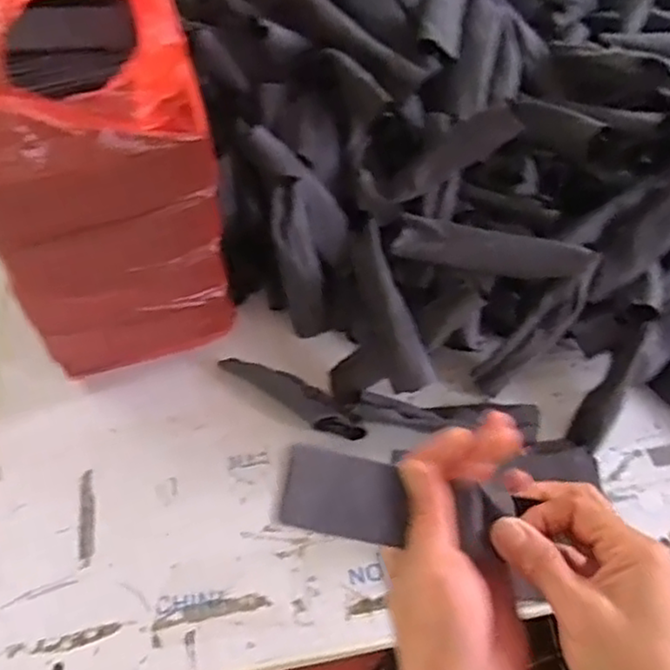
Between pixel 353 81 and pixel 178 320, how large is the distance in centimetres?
24.7

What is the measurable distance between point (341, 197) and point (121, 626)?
383 mm

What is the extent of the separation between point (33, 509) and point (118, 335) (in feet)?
0.51

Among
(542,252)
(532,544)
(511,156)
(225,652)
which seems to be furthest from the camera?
(511,156)

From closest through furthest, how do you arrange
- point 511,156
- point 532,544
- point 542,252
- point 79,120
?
point 532,544, point 79,120, point 542,252, point 511,156

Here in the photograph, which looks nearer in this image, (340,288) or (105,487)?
(105,487)

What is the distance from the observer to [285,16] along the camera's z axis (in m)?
0.60

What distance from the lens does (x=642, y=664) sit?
1.022 ft

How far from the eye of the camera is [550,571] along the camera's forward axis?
0.34 metres

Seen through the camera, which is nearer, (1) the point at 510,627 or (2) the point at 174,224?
(1) the point at 510,627

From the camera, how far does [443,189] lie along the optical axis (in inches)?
22.62

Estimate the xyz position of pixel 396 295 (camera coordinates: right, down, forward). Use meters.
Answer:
(0.050, -0.032, 0.563)

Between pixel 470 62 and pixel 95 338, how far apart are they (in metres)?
0.40

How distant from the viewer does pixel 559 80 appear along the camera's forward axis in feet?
2.08

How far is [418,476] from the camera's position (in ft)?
1.21

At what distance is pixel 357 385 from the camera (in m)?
0.59

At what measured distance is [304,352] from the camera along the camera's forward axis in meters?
0.63

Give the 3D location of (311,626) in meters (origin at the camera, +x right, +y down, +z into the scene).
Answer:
(-0.017, 0.212, 0.499)

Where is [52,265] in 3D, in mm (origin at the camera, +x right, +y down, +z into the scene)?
(-204, -50, 496)

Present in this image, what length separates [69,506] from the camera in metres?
0.56

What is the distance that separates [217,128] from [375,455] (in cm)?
31.4

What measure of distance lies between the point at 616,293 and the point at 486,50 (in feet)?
0.80

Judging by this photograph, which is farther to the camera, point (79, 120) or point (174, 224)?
point (174, 224)
